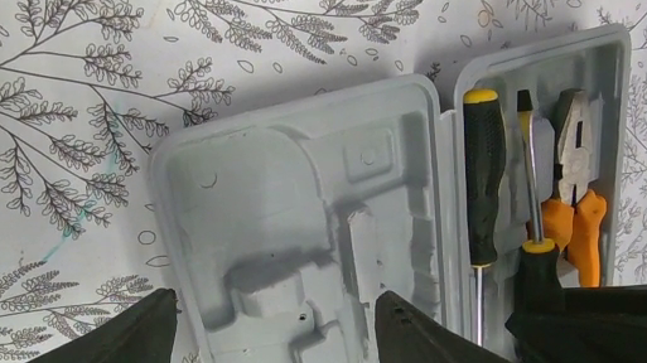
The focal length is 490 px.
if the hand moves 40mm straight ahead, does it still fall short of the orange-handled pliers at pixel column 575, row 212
yes
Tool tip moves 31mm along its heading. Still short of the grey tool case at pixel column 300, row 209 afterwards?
yes
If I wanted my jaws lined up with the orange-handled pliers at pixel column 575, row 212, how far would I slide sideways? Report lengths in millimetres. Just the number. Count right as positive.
162
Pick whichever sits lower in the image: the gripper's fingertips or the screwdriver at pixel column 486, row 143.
the gripper's fingertips
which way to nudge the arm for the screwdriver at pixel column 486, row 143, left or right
right
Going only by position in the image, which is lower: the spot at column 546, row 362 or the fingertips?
the spot at column 546, row 362
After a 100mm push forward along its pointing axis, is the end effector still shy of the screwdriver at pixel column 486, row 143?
no
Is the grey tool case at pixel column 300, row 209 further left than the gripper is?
no
